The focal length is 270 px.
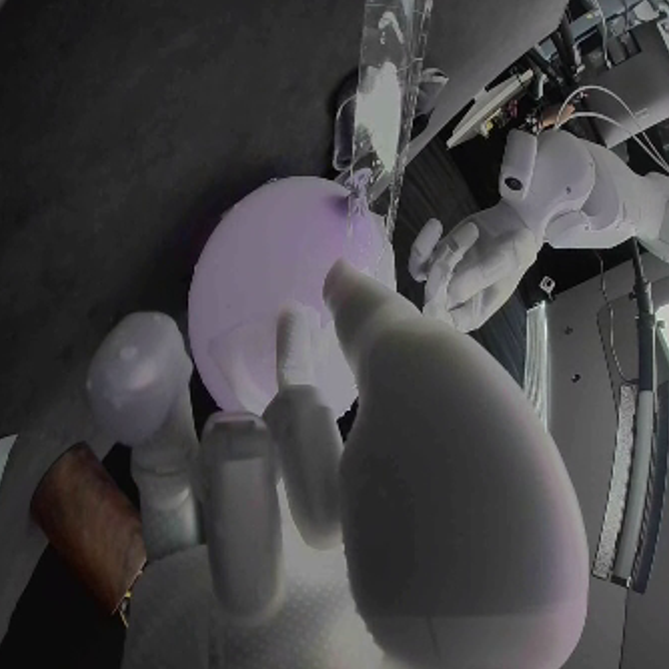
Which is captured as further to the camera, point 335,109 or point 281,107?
point 335,109

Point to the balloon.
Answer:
(269, 277)

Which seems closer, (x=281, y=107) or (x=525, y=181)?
(x=281, y=107)

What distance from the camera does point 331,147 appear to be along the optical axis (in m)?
0.23

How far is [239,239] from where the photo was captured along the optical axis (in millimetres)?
149

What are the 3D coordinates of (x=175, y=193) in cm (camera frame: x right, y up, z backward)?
(-8.5, 6.3, -12.8)

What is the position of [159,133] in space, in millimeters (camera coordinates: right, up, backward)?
(-74, 71, -92)

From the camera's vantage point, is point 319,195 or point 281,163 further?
point 281,163

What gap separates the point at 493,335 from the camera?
1.74 m

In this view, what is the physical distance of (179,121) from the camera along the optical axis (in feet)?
0.32

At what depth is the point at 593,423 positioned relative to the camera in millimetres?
1193

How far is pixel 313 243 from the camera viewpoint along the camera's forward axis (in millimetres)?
144

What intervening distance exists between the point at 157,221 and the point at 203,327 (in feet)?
0.19

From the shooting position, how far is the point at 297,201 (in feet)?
0.49

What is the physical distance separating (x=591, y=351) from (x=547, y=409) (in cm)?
55.7

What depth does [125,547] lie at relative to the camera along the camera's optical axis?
159 millimetres

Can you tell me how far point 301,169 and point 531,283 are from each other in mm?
3103

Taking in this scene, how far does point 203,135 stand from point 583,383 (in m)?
2.31
